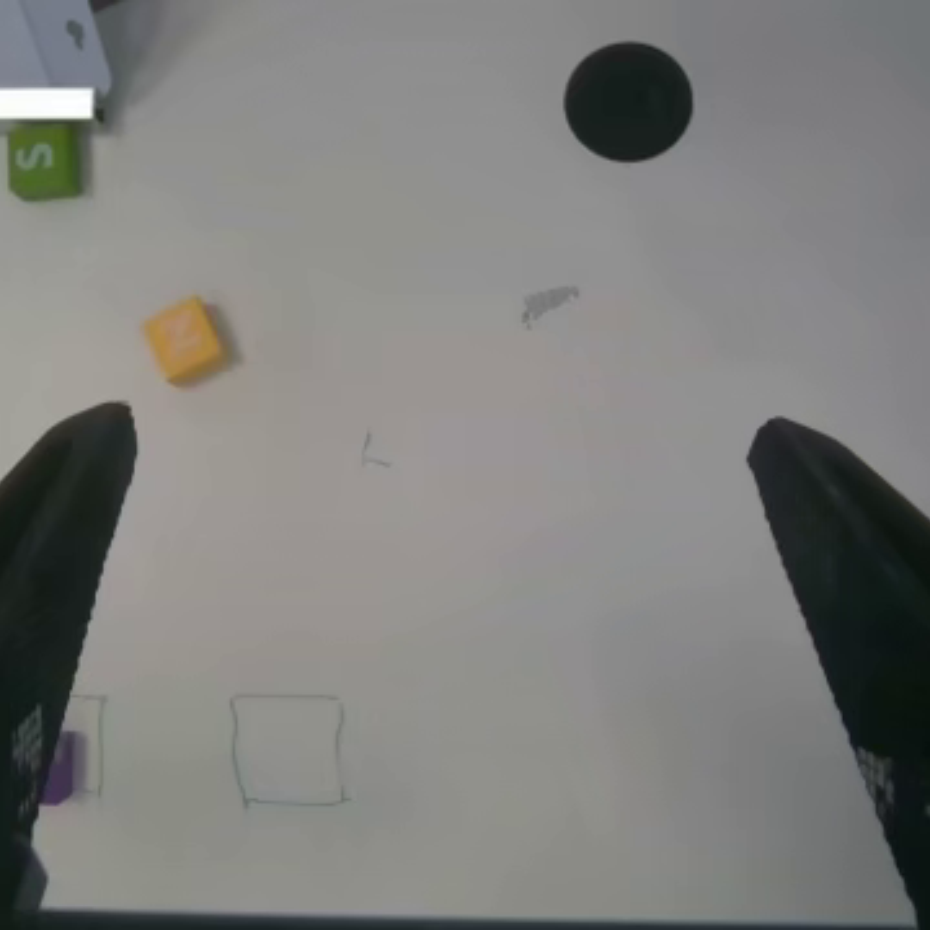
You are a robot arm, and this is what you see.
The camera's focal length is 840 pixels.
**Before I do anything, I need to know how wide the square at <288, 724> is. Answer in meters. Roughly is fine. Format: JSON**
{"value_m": 0.05}

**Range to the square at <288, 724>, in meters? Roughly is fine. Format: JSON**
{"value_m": 0.37}

